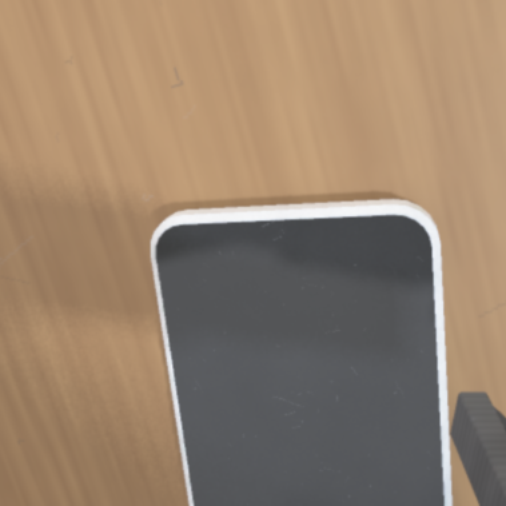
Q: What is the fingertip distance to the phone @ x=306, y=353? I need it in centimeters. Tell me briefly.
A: The Euclidean distance from the gripper fingertips to the phone @ x=306, y=353 is 4.2 centimeters.
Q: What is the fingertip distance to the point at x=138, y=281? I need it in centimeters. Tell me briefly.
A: The Euclidean distance from the gripper fingertips to the point at x=138, y=281 is 6.1 centimeters.
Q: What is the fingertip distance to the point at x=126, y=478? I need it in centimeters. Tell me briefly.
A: The Euclidean distance from the gripper fingertips to the point at x=126, y=478 is 9.0 centimeters.
